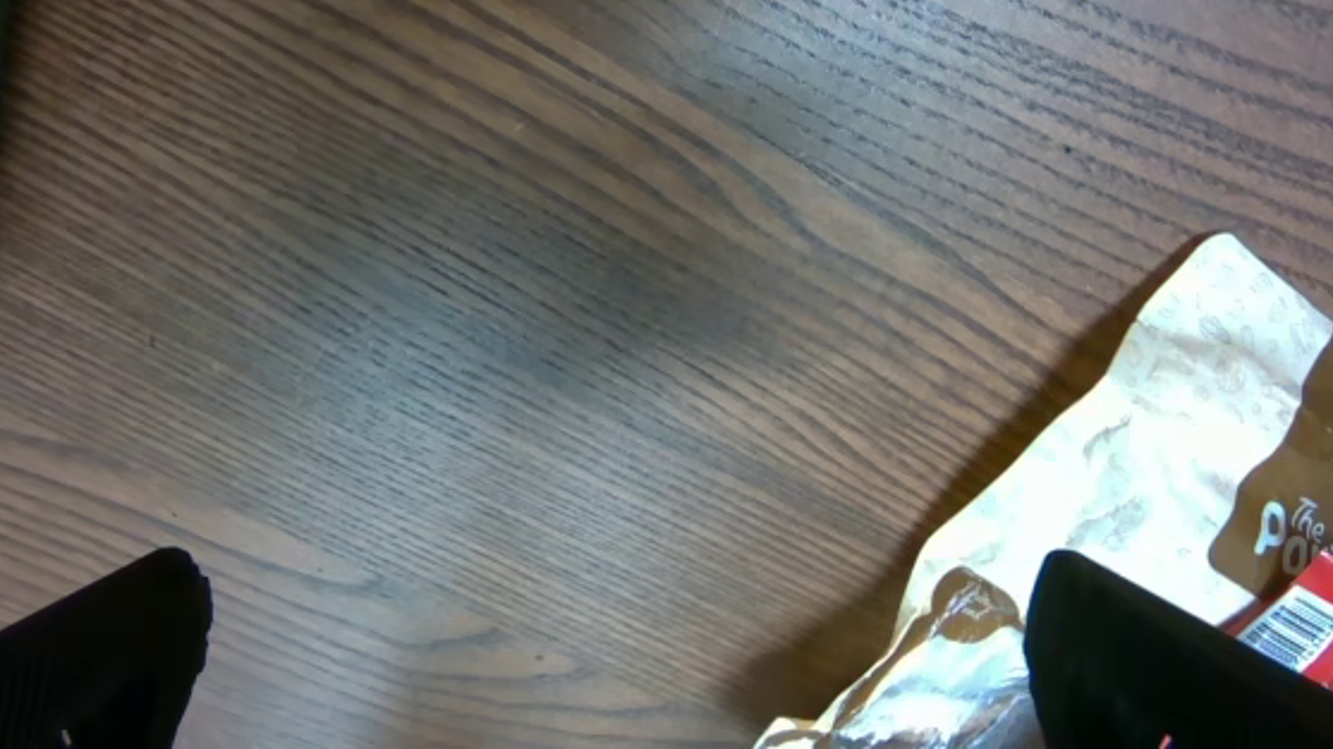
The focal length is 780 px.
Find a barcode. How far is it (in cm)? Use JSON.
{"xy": [1303, 620], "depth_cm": 18.0}
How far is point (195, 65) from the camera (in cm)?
17.4
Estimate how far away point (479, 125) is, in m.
0.177
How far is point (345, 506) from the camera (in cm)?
22.1
